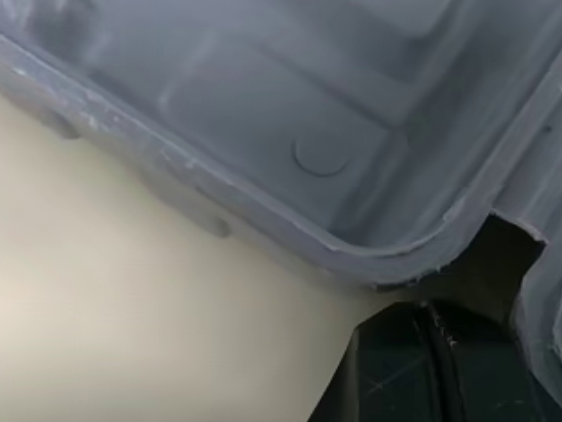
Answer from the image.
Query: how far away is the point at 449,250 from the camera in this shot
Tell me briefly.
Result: Somewhere near 9cm.
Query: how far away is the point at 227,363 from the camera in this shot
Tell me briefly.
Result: Depth: 10cm.
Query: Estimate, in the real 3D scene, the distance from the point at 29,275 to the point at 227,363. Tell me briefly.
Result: Roughly 3cm in a straight line.
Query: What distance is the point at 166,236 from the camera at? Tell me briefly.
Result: Roughly 10cm from the viewpoint.
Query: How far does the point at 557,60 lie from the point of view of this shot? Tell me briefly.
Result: Estimated at 10cm.
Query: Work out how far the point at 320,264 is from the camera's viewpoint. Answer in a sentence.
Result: That's 8cm.
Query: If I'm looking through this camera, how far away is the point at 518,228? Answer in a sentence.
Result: It's about 9cm away.
